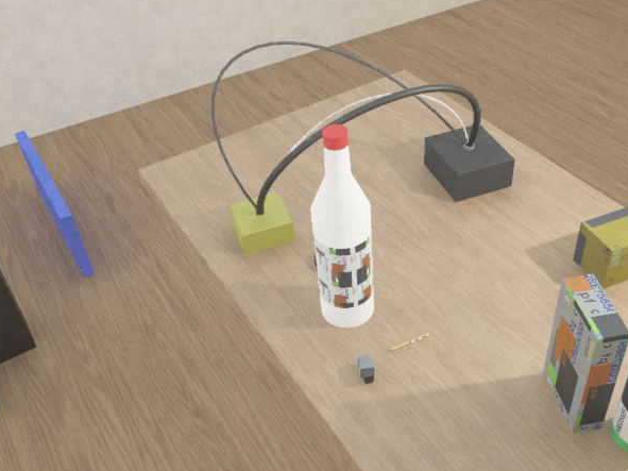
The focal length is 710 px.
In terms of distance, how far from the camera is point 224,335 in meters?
2.174

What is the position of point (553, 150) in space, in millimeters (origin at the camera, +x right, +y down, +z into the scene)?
(939, -334, 2759)

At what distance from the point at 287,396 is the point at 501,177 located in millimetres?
1044

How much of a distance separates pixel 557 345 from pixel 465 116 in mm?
653

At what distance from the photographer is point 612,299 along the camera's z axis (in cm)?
99.7

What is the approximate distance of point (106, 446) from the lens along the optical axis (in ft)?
6.278

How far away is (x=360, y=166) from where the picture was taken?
4.224ft

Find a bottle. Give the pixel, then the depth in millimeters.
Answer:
[342, 237], 888 millimeters

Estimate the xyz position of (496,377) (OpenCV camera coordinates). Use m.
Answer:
(0.236, 0.184, 0.913)

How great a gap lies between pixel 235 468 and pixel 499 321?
1.074m

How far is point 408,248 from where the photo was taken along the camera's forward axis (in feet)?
3.648

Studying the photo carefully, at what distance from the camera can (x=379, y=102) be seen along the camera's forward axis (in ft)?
3.343

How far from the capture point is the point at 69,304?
233.0cm

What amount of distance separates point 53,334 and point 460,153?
1.552 m

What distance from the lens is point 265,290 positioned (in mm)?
1067

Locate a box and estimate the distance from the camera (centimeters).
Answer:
(584, 352), 76.8 centimeters
